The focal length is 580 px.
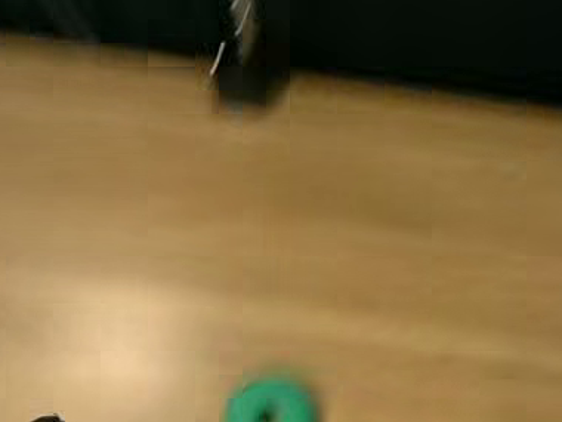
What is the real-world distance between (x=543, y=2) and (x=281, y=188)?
0.994 ft

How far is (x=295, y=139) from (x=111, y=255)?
0.182m

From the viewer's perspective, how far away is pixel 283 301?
42.7cm

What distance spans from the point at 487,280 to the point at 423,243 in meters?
0.056

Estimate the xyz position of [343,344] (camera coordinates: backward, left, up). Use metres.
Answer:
(-0.406, -0.045, -0.095)

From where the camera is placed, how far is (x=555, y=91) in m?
0.594

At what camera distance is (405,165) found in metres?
0.490

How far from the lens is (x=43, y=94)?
55.8 centimetres

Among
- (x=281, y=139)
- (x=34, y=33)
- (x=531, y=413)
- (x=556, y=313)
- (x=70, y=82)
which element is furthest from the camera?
(x=34, y=33)

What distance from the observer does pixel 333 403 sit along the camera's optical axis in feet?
1.257

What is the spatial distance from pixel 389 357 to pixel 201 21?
0.406 m

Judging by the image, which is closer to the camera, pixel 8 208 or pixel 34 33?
pixel 8 208

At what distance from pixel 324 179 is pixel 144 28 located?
0.294m

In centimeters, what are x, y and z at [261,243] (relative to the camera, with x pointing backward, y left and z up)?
(-45.6, 1.5, -2.6)

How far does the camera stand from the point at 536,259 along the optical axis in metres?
0.432

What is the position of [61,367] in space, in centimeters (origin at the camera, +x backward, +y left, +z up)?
(-41.0, 15.3, -11.0)

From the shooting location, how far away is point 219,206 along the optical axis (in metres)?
0.477

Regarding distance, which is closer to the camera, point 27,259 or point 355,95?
point 27,259

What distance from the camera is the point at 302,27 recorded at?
62.4 cm

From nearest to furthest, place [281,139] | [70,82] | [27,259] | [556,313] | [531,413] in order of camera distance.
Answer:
[531,413]
[556,313]
[27,259]
[281,139]
[70,82]

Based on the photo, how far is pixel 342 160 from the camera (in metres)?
0.496

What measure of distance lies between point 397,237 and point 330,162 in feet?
0.300
